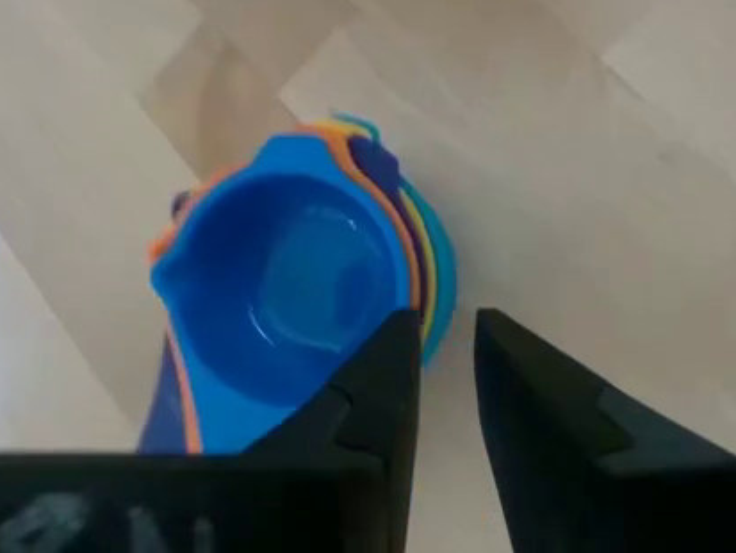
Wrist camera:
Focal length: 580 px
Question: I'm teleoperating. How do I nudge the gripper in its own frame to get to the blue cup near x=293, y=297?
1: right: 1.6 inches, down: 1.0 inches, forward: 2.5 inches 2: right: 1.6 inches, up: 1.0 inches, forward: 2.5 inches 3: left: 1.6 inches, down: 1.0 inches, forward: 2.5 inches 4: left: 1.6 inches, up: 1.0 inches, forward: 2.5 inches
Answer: 3

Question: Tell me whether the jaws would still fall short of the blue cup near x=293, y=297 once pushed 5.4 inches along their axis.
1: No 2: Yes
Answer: 1

